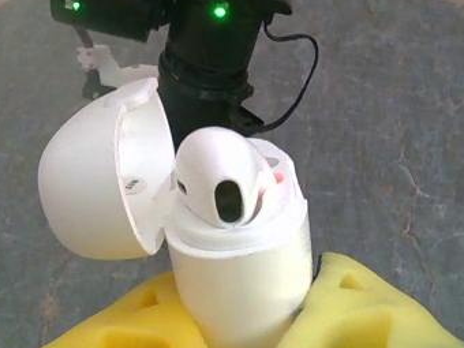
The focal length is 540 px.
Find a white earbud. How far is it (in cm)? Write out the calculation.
Position in the image: (223, 175)
Opposite edges: (195, 213), (244, 138)
Span in pixels = √((244 - 195)² + (213 - 138)²) = 90 px
Actual span ≈ 1.3 cm
Depth = focal length · actual span / span in pixels = 540 · 1.3 / 90 = 7.8 cm
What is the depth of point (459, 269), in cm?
40.6
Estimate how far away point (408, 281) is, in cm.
39.9
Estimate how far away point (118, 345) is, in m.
0.072
